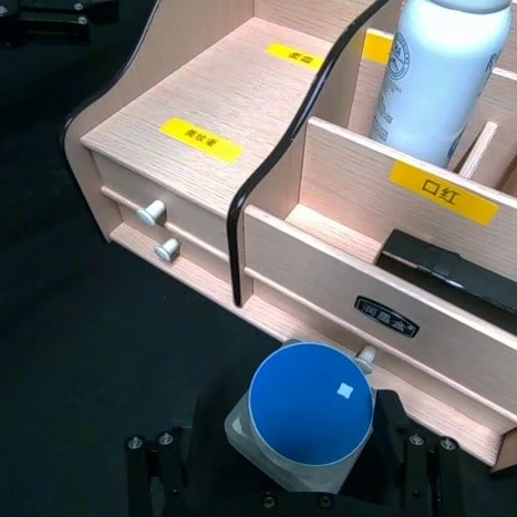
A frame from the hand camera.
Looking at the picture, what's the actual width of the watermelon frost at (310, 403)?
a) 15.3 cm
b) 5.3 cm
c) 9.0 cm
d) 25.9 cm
b) 5.3 cm
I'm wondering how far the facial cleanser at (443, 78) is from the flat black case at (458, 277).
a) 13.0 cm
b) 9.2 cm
b) 9.2 cm
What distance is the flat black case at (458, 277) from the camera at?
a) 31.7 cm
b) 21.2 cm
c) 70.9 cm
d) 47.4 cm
b) 21.2 cm
